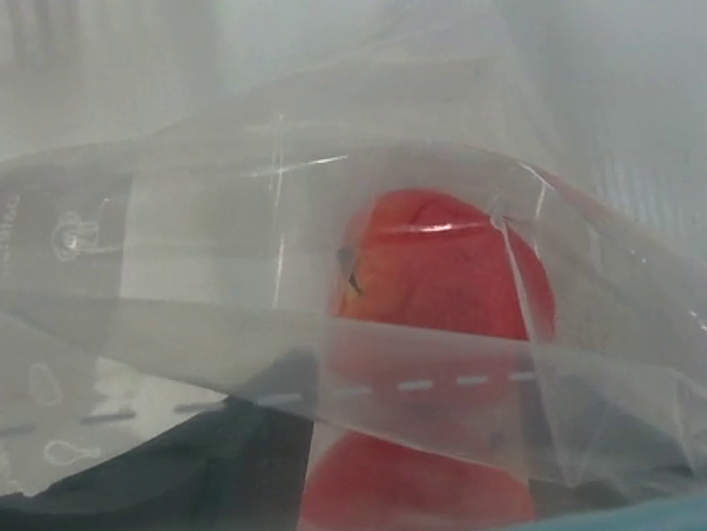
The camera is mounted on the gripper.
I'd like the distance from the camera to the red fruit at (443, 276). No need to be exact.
~18 centimeters
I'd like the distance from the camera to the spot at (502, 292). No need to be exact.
~18 centimeters
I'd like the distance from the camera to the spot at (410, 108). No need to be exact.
~22 centimeters
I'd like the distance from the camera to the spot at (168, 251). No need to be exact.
~23 centimeters
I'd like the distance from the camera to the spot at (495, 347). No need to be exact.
~19 centimeters
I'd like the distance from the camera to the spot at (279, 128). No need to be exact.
~23 centimeters
